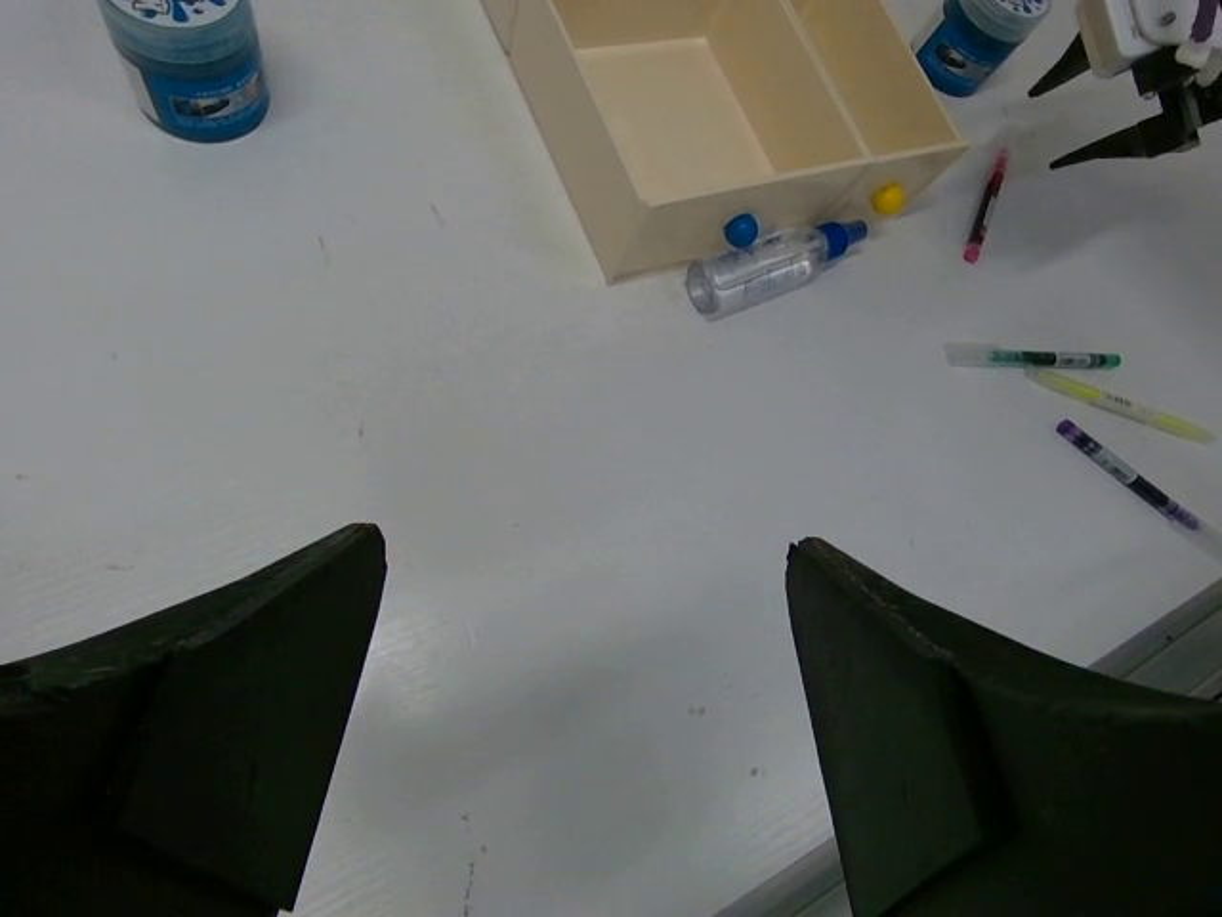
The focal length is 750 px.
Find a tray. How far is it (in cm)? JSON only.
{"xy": [554, 115], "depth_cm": 42.3}
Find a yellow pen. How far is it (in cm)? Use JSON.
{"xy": [1127, 405], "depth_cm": 50.4}
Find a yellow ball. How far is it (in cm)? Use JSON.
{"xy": [888, 197], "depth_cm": 45.7}
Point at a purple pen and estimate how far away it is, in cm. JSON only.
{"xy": [1131, 478], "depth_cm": 48.5}
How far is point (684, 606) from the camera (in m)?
0.381
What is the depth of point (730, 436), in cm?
42.0
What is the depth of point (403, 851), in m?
0.312
